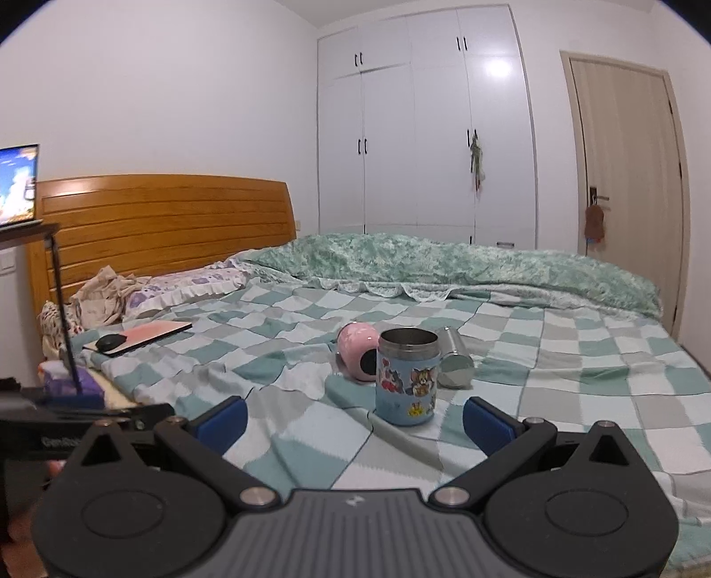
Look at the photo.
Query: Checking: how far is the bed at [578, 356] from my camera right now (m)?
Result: It's 0.573 m away.
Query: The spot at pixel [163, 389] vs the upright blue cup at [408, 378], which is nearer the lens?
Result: The upright blue cup at [408, 378] is nearer the lens.
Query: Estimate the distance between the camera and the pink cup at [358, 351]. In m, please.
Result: It's 0.523 m away.
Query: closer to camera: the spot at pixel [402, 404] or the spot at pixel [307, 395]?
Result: Closer: the spot at pixel [402, 404]
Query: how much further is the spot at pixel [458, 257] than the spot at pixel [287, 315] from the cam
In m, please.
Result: Approximately 0.225 m.
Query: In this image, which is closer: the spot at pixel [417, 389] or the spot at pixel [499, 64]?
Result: Should be the spot at pixel [417, 389].
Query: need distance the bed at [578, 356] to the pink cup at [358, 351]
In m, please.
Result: I get 0.459 m.
